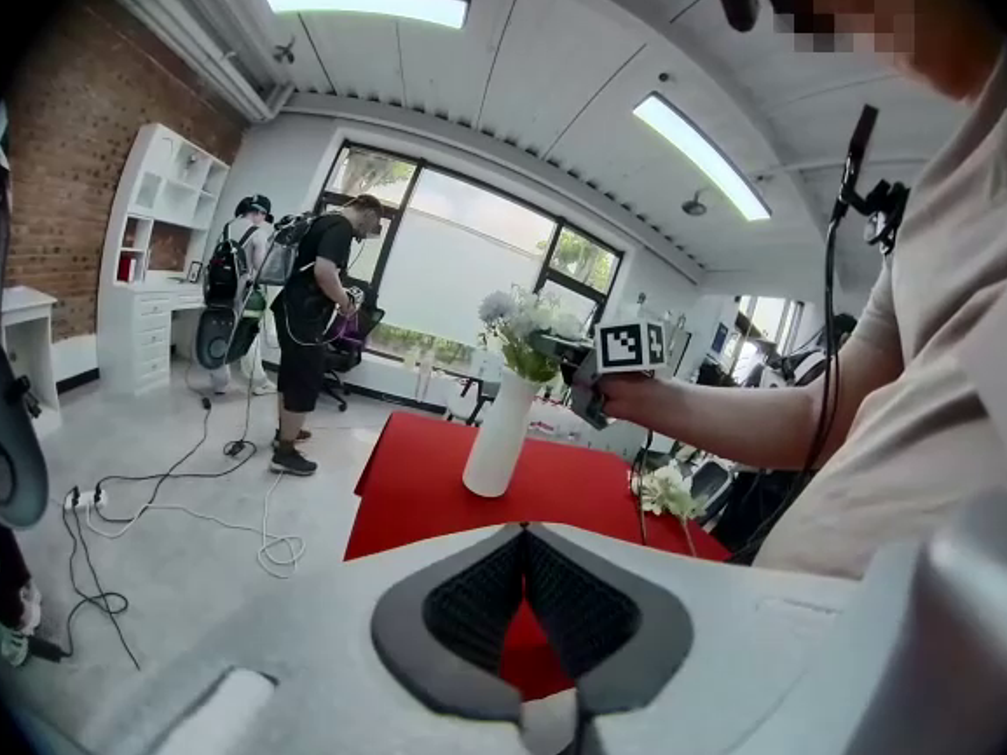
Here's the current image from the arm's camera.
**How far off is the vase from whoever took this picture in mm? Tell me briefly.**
Depth: 456 mm.

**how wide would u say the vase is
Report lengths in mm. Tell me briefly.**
Looks like 77 mm.

